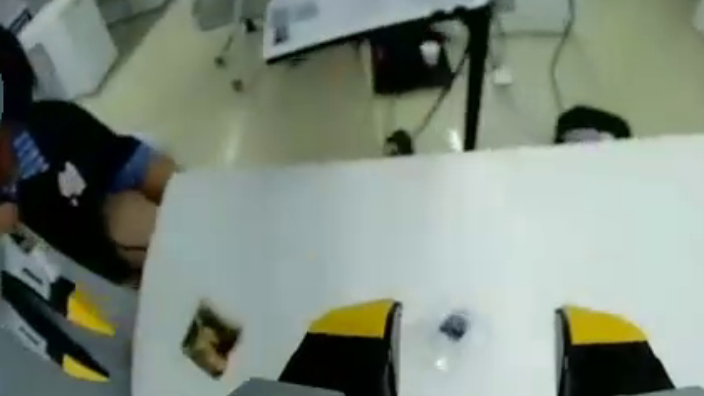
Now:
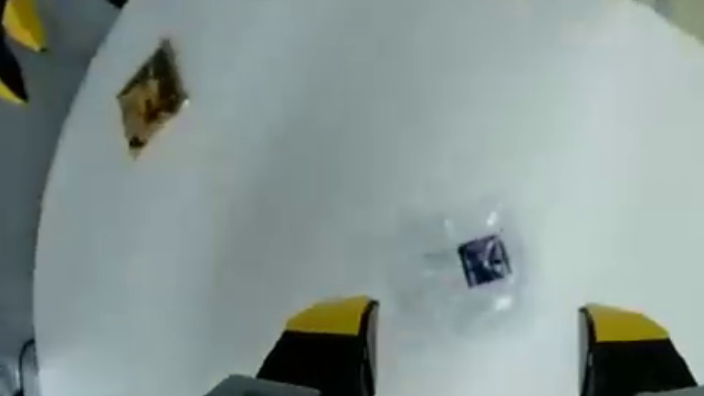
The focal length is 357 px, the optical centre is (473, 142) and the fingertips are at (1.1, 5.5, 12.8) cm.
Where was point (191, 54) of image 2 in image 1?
[227, 302]
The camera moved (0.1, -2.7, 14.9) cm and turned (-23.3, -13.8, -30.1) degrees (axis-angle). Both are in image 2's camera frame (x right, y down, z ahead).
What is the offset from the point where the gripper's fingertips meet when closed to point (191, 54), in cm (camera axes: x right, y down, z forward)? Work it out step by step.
Same point in image 1: (227, 302)
Lens distortion: too large to triangulate
Estimated depth ≈ 17.2 cm
Right of the camera ≈ -18.2 cm
Down from the camera ≈ -5.7 cm
Offset = (right, down, depth) − fingertips = (-18.2, -5.7, 17.2) − (1.1, 5.5, 12.8) = (-19.3, -11.2, 4.4) cm
Between the fingers? no
